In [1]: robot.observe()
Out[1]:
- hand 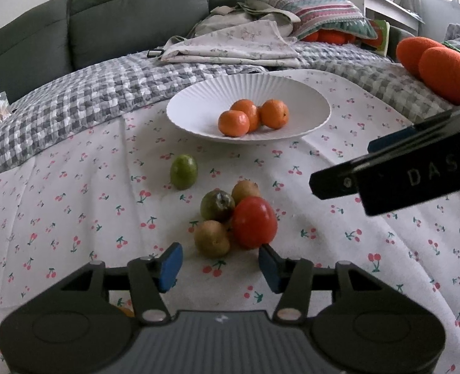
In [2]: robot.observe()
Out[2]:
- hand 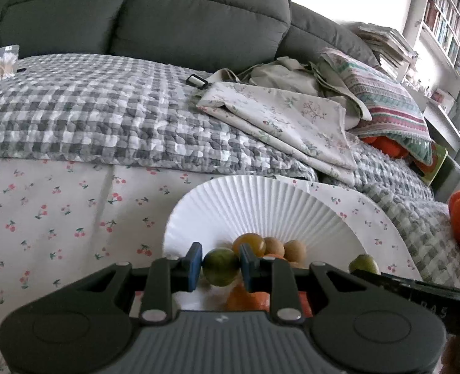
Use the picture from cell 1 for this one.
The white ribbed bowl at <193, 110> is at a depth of 305 millimeters.
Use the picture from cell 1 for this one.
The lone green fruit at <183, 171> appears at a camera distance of 216 millimeters.
